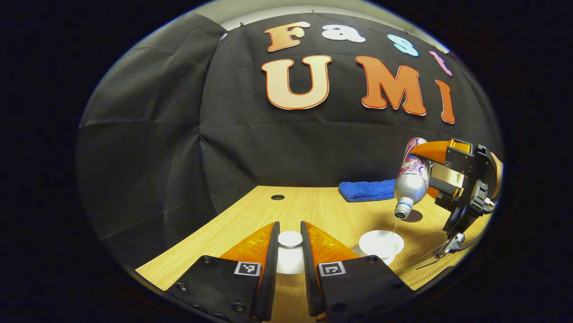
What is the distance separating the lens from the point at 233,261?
65mm

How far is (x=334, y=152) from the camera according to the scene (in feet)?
2.026

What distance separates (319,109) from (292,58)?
336 mm

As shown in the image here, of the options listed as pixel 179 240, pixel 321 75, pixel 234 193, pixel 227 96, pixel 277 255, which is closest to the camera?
pixel 277 255

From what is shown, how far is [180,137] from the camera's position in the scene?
1.536ft

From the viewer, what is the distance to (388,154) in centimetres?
54.9

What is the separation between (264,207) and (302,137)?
0.376 metres

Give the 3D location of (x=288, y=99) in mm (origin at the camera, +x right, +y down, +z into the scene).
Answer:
(12, -334, 589)

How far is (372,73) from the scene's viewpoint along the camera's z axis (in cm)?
43.9

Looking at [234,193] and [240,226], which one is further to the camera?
[234,193]

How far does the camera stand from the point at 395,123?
0.493m

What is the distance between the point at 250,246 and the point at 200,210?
63.7cm

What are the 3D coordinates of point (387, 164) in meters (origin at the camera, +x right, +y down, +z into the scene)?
(0.487, 0.002, 0.564)

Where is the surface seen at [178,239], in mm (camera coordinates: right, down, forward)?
(-448, 352, 386)

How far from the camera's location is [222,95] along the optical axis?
593 millimetres

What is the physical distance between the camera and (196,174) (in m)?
0.573

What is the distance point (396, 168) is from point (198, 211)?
987 mm

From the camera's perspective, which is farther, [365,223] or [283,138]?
[283,138]

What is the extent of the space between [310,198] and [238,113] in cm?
55.0

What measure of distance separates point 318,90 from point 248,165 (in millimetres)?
521

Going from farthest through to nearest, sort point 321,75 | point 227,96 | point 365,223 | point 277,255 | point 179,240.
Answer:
point 227,96
point 321,75
point 179,240
point 365,223
point 277,255

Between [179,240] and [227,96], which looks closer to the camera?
[179,240]

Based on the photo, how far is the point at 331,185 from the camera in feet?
2.189
